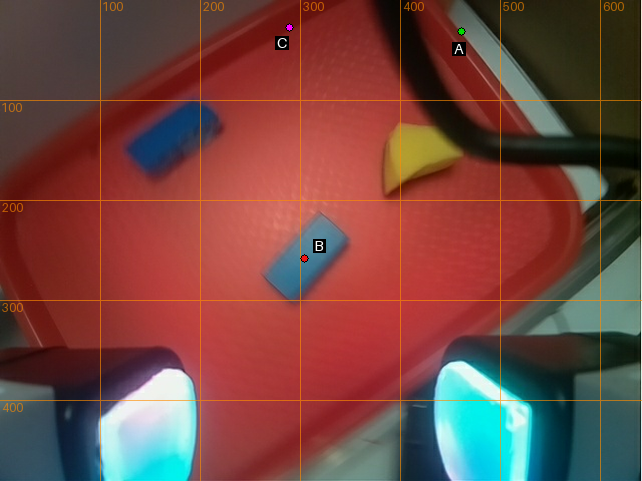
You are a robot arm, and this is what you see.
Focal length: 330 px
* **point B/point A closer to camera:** Point B.
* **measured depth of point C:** 27 cm.
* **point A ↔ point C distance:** 15 cm.
